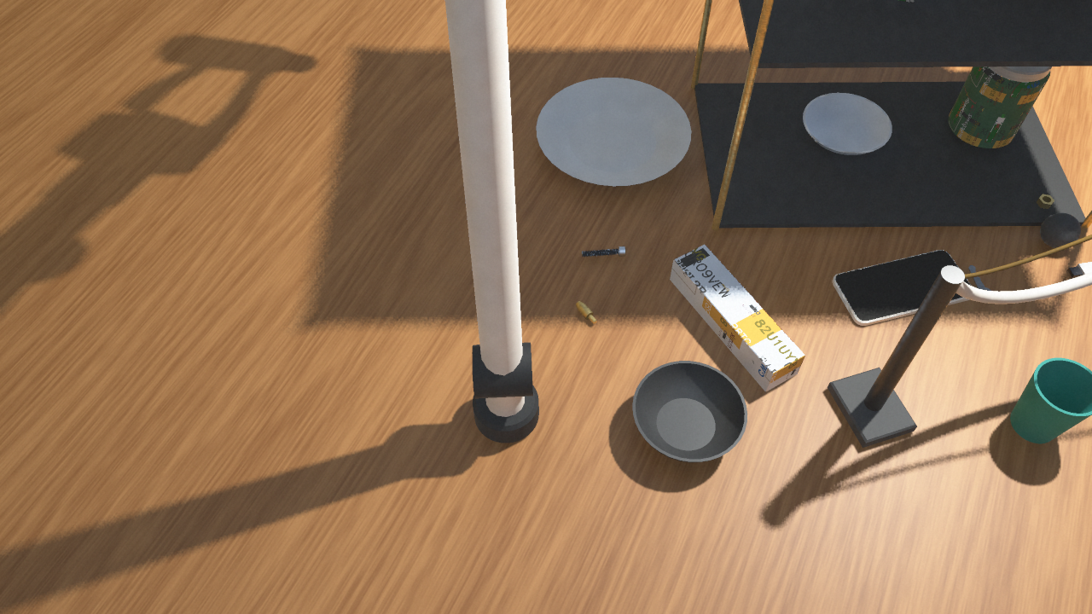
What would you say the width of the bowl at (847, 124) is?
~112 millimeters
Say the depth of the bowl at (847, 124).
~1182 millimeters
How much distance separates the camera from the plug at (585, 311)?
~1007 millimeters
